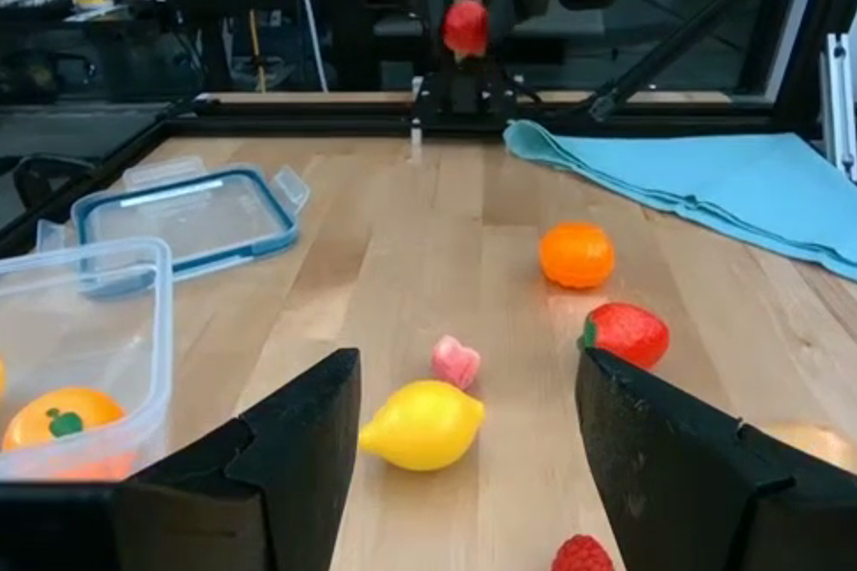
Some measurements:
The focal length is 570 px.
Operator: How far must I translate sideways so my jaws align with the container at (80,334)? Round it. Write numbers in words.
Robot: Twenty-four centimetres left
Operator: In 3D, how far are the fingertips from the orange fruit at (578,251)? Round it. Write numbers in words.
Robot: Thirty-one centimetres
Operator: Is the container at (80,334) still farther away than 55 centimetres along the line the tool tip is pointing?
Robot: No
